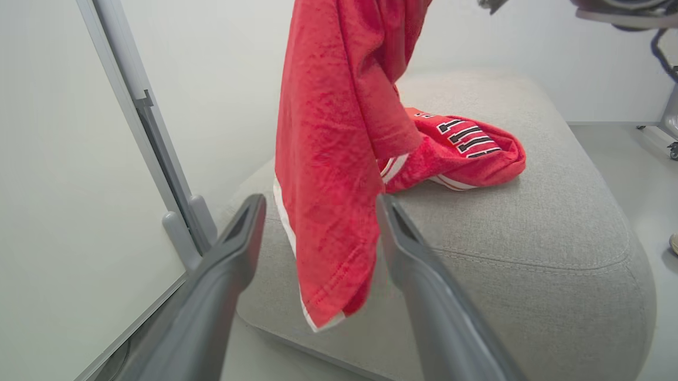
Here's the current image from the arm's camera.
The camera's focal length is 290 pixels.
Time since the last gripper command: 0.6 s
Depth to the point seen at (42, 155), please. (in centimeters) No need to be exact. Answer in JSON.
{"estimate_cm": 42}
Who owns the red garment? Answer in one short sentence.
I can't tell from the photo who owns it.
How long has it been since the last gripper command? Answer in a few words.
0.6 s
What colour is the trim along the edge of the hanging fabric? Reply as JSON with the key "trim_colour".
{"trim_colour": "white"}
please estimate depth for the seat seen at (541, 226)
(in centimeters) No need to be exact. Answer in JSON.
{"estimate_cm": 29}
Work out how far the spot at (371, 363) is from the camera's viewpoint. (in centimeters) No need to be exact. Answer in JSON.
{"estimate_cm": 40}
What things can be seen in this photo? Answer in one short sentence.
A red garment with white trim, a grey cushioned surface, two gripper fingers, a pale panel and part of some equipment are in view.
